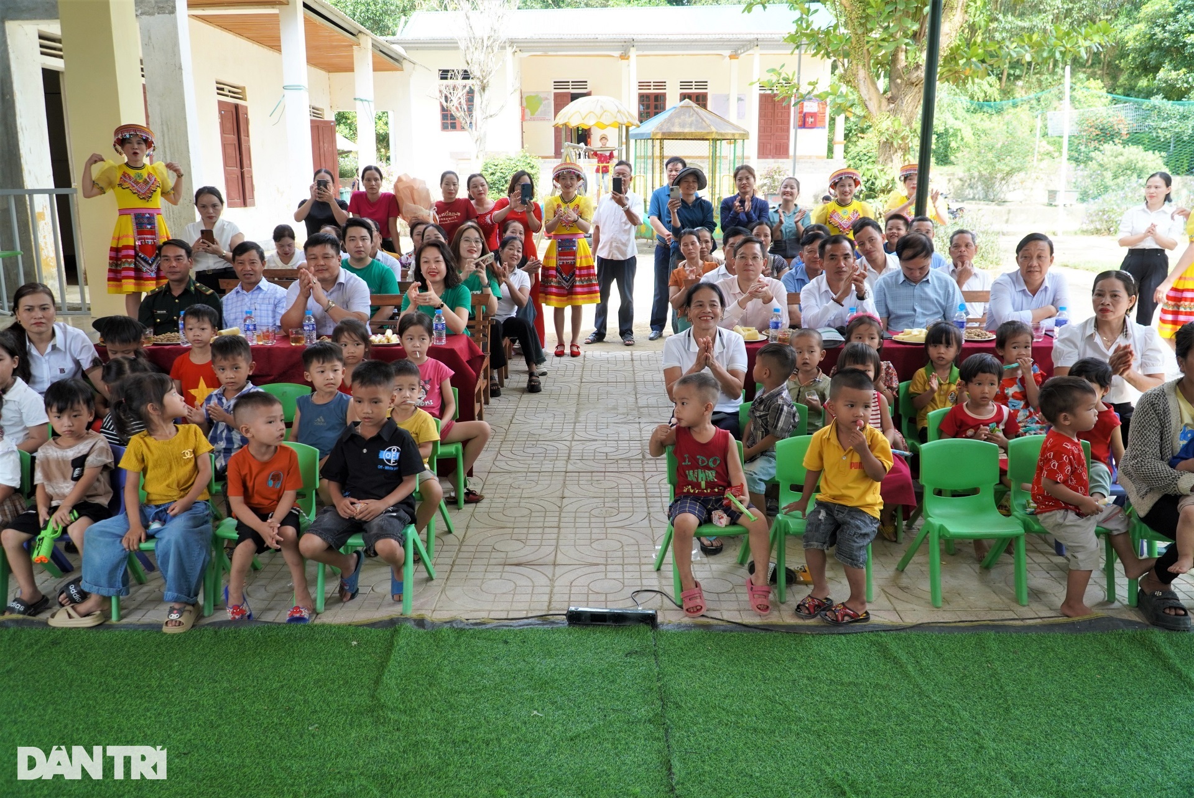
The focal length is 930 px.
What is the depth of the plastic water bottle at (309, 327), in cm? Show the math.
Edge pixels: (308, 309), (310, 345)
Real size: about 20.7 cm
Size in the image = sqrt((310 - 308)^2 + (345 - 309)^2) = 36 px
Distance from the camera = focal length * real size / size in the image = 930 * 20.7 / 36 = 534.8 cm
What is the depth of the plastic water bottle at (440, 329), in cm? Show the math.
Edge pixels: (439, 308), (439, 345)
Real size: about 22.1 cm
Size in the image = 345 - 308 = 37 px
Distance from the camera = focal length * real size / size in the image = 930 * 22.1 / 37 = 555.5 cm
